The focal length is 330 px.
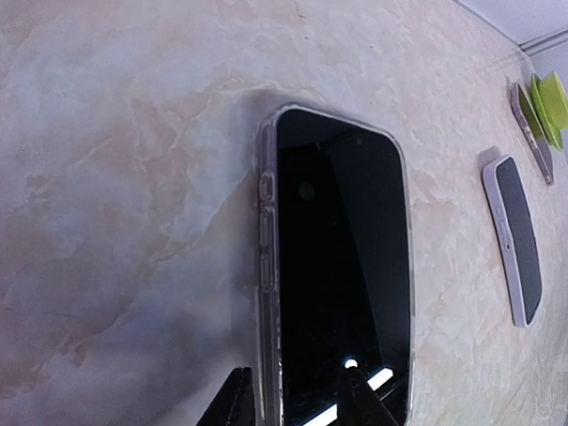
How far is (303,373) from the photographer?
0.356ft

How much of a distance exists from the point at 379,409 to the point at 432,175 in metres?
0.157

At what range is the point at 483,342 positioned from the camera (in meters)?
0.197

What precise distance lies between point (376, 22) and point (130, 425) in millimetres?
252

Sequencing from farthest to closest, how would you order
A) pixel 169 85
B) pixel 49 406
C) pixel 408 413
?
1. pixel 408 413
2. pixel 169 85
3. pixel 49 406

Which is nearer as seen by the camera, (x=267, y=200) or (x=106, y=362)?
(x=106, y=362)

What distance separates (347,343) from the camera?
0.120 meters

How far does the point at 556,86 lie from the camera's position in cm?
39.4

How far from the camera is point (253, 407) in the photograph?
91 millimetres

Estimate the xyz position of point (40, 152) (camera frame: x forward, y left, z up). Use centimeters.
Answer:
(8.4, 7.7, 1.9)

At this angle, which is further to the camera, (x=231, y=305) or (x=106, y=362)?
(x=231, y=305)

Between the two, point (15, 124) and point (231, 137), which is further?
point (231, 137)

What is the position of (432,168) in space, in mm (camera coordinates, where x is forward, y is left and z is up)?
(191, -92, 28)

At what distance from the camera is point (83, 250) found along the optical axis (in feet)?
0.287

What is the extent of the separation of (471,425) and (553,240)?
0.313 meters

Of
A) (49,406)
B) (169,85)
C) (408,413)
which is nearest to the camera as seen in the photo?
(49,406)

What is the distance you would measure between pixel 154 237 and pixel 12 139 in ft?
0.193

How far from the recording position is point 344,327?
121mm

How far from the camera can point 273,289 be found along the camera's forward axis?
0.107 m

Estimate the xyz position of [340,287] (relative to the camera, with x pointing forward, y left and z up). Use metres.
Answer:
(0.123, -0.021, -0.028)

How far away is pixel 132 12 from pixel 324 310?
0.455 ft

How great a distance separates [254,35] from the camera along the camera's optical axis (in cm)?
13.7

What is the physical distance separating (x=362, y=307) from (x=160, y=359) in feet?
0.259
